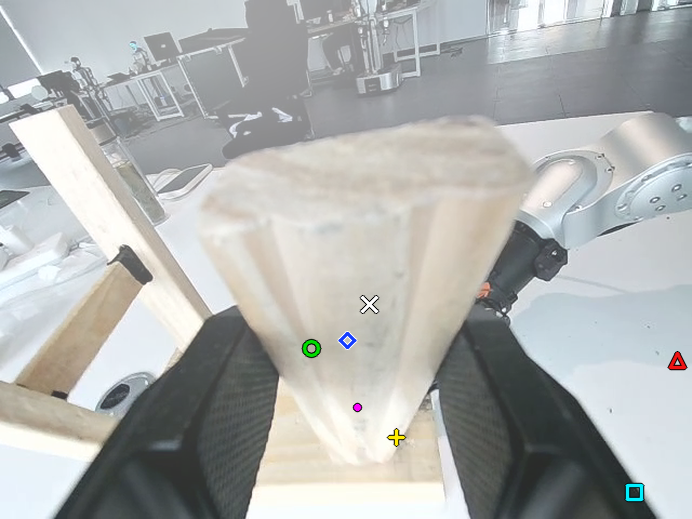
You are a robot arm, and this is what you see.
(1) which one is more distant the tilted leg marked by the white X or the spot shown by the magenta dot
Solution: the spot shown by the magenta dot
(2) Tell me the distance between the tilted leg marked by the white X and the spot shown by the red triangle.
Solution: 11.8 inches
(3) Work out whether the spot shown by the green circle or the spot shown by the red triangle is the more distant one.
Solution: the spot shown by the red triangle
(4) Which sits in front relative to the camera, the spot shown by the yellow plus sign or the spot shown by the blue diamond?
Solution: the spot shown by the blue diamond
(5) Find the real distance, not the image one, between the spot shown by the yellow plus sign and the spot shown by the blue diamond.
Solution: 2.8 inches
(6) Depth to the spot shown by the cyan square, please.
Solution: 1.8 inches
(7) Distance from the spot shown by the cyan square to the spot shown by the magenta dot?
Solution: 2.4 inches
